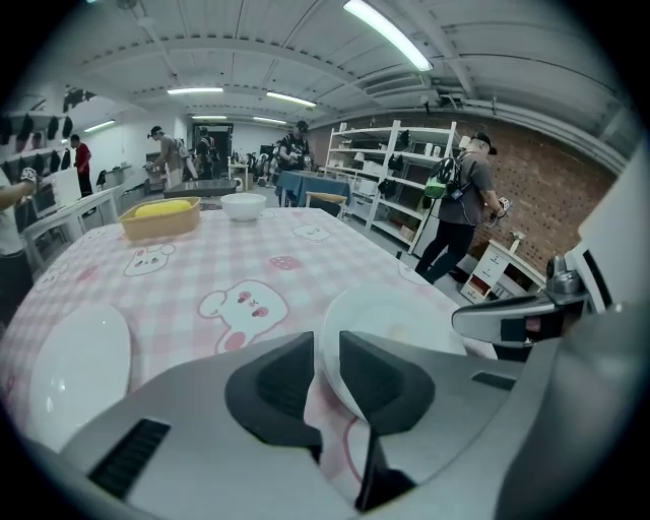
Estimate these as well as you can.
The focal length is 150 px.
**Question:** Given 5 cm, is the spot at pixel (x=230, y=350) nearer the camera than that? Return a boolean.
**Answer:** false

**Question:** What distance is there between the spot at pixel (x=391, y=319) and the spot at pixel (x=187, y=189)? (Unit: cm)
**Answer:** 160 cm

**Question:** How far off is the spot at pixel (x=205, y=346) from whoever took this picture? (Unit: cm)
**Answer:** 10 cm

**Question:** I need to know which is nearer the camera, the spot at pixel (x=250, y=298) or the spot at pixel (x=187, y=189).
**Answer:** the spot at pixel (x=250, y=298)

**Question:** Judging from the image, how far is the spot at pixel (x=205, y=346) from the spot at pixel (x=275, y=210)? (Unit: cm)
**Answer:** 38 cm

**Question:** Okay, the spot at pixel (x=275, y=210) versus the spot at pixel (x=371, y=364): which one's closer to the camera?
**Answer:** the spot at pixel (x=371, y=364)

